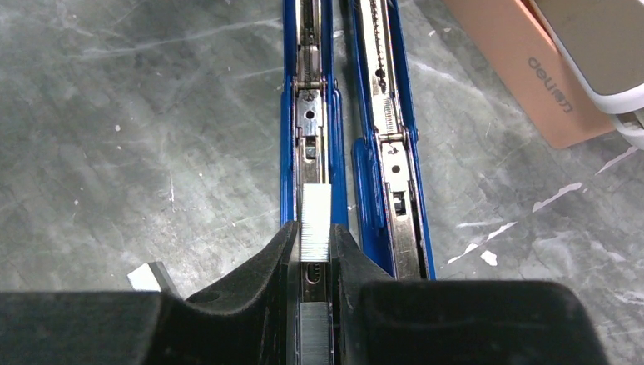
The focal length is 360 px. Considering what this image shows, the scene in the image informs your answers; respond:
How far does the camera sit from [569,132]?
0.17 m

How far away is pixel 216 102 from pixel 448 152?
0.13 m

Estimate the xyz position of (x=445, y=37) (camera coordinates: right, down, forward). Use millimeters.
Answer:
(69, -81, 199)

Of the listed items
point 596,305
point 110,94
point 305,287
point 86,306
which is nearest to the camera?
point 86,306

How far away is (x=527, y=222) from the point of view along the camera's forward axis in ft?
0.60

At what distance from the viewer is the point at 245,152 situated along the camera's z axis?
19.3 cm

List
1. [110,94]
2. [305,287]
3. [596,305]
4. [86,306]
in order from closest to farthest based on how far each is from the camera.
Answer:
[86,306] < [305,287] < [596,305] < [110,94]

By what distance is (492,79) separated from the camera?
19.5 cm

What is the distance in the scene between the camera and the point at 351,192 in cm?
18.8

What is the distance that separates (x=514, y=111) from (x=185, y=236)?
0.19 meters

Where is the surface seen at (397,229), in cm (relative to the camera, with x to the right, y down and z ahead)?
(3.4, 2.1, 15.9)

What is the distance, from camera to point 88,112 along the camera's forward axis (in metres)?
0.20

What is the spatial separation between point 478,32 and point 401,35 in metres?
0.05

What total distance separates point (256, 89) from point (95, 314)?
177 mm

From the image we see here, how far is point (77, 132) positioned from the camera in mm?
198

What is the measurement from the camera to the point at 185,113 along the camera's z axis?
197 mm

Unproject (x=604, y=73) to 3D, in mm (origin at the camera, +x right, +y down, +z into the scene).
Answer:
(98, -38, 121)

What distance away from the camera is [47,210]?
0.19 m

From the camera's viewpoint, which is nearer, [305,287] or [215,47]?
[305,287]

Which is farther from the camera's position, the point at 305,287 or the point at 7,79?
the point at 7,79

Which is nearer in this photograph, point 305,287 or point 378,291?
point 378,291

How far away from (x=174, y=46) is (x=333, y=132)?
0.353 feet

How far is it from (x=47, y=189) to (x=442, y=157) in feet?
0.69
